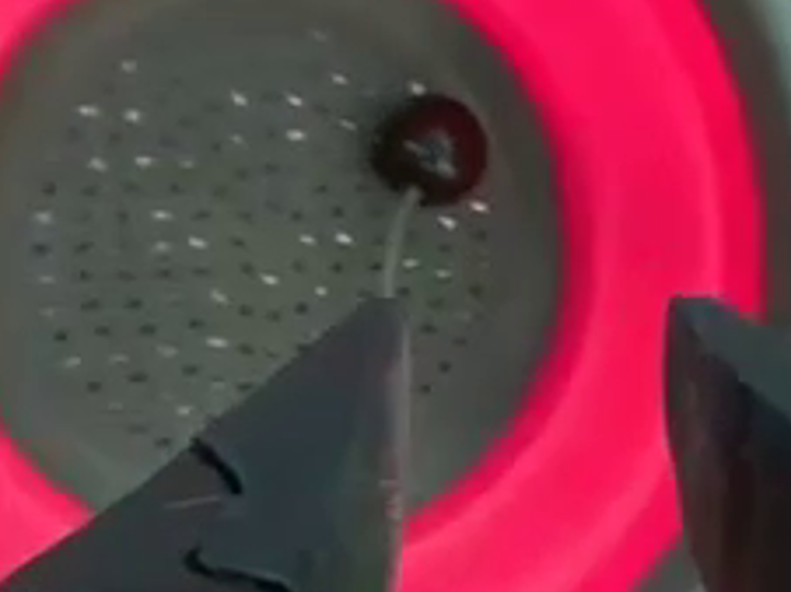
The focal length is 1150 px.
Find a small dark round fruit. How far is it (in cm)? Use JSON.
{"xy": [432, 141], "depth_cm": 26.7}
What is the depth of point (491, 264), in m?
0.273
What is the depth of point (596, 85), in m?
0.250
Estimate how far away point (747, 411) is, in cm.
8.3
